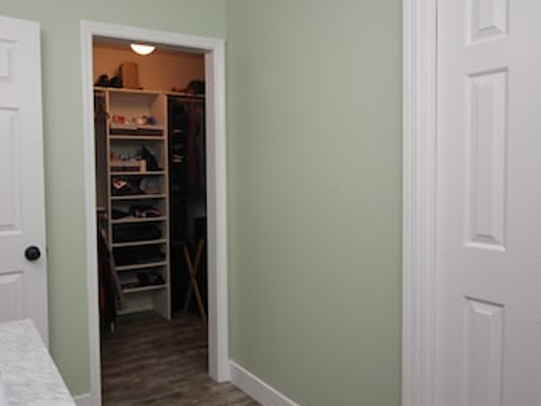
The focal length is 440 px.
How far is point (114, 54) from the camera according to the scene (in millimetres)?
4175

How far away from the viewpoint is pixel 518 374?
1.61m

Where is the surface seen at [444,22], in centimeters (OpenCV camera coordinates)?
(62, -66, 174)

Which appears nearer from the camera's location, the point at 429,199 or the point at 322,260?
the point at 429,199

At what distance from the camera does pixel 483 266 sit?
5.52ft

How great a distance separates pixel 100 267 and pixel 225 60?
1835 mm

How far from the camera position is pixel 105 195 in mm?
3919

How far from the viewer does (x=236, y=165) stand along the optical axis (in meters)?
2.78

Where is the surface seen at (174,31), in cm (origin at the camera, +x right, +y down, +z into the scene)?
(-58, -103, 259)

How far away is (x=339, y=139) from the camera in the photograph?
2063 millimetres

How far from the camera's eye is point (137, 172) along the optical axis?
3986 mm

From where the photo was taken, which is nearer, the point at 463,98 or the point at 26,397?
the point at 26,397

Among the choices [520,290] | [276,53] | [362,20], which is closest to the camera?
[520,290]

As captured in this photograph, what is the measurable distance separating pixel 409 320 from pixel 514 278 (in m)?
0.39

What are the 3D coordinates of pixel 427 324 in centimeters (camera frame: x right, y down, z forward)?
(58, 46, 179)

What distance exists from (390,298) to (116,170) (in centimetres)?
285

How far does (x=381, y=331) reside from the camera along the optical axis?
1935 mm

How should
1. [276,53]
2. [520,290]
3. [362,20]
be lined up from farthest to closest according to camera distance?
[276,53] → [362,20] → [520,290]

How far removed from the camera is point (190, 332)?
12.1ft

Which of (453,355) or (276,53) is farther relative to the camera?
(276,53)

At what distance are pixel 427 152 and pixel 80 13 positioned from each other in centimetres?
188

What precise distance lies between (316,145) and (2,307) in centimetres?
171

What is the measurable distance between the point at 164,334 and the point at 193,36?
7.76 feet
